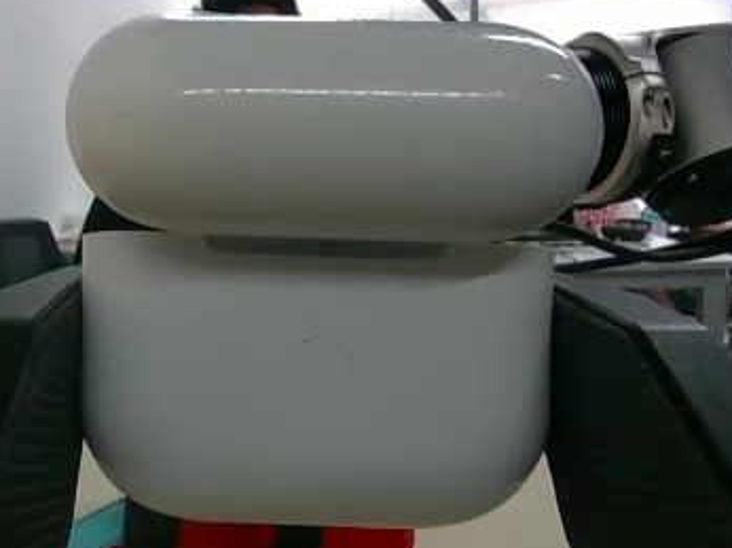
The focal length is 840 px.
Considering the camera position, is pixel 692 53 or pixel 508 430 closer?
pixel 508 430

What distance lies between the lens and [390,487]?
86mm

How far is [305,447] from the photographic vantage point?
8.5 centimetres

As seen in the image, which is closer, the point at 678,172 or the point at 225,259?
the point at 225,259

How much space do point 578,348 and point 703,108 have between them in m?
0.297

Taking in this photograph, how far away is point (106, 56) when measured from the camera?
7.6 centimetres

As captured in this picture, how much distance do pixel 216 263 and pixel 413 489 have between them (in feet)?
0.099

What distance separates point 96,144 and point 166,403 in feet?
0.089

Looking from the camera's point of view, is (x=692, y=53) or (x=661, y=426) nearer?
(x=661, y=426)

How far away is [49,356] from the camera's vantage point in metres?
0.076

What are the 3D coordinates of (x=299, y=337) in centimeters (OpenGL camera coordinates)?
(-0.7, -0.6, -8.4)

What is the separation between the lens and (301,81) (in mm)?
76

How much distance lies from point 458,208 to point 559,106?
13 millimetres

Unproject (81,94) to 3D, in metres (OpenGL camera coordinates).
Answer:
(-0.027, 0.017, -0.076)

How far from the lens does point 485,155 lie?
7.7 cm

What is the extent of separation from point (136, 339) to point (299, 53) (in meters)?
0.033

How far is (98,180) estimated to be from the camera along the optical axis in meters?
0.077

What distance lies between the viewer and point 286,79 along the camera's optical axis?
0.075 m

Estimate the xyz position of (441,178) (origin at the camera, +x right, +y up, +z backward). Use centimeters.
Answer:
(0.7, 0.9, -7.8)

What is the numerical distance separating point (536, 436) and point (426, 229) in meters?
0.026

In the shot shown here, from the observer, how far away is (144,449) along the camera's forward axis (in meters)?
0.085
